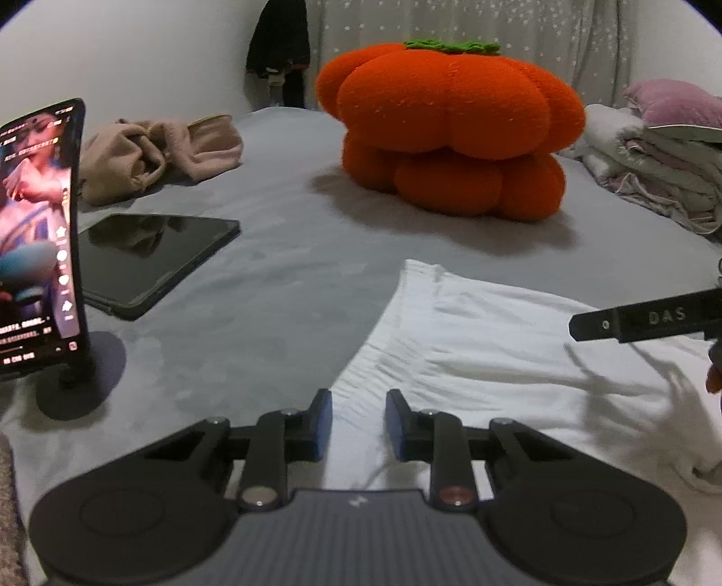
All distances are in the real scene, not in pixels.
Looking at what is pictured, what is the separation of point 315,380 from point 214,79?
7.325ft

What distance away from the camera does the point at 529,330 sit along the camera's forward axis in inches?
9.07

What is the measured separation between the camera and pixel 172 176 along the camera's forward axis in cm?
51.2

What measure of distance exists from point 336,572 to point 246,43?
8.542ft

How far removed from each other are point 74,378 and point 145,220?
25.8 cm

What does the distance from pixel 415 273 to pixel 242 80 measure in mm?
2391

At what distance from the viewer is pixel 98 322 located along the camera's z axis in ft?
0.715

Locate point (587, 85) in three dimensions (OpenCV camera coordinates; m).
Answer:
(1.543, -1.572, 1.473)

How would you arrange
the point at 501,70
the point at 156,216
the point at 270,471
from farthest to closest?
the point at 156,216, the point at 501,70, the point at 270,471

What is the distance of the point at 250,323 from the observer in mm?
226

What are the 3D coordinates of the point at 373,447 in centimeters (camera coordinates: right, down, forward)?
(0.7, 6.3, 15.5)

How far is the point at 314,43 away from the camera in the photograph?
177.3cm

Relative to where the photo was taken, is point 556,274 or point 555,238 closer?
point 556,274

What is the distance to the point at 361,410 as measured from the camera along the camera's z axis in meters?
0.170

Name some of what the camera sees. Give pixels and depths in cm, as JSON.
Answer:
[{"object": "dark tablet", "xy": [158, 257], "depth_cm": 28.3}, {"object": "orange pumpkin cushion", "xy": [451, 131], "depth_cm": 30.3}, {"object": "grey bed", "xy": [289, 252], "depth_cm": 30.8}, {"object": "crumpled beige garment", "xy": [158, 150], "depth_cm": 45.4}, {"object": "stand", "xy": [81, 377], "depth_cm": 17.6}, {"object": "white garment", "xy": [474, 342], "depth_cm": 21.5}]

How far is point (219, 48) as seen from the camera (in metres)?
1.462

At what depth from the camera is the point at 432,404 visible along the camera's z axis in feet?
0.583

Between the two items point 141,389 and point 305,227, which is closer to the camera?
point 141,389
